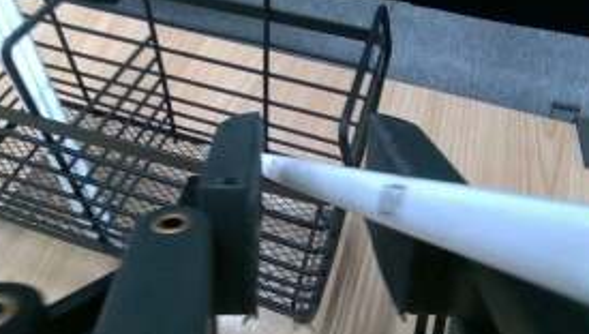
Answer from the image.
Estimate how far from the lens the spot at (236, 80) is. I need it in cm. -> Depth: 34.1 cm.
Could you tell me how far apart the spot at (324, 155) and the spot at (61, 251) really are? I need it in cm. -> approx 16.4 cm
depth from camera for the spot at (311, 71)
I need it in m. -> It's about 0.351 m away.
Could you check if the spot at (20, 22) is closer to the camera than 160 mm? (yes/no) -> No.
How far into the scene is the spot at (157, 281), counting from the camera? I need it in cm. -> Roughly 6.2 cm from the viewpoint.
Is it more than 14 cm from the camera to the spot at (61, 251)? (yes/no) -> Yes.
